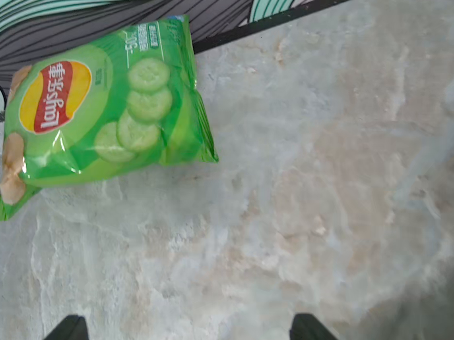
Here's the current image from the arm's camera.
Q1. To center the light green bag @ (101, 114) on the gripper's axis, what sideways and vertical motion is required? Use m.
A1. 0.073 to the left / 0.030 up

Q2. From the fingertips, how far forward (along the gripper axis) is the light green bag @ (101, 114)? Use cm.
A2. 15.9

